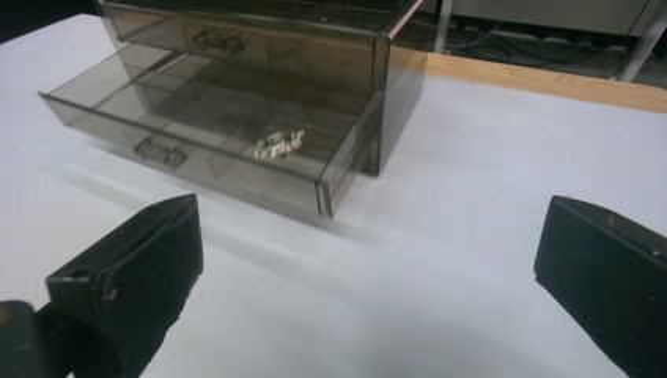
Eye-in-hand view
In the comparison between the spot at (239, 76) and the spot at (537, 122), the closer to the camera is the spot at (239, 76).
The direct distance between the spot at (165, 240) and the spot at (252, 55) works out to 18.8cm.
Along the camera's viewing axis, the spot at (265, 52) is 22.4cm out.
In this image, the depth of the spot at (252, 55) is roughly 22.9cm.
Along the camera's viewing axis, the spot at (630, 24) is 133.8cm out.
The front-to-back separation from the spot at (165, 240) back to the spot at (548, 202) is 16.4cm.
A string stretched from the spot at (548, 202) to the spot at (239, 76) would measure 23.3cm.
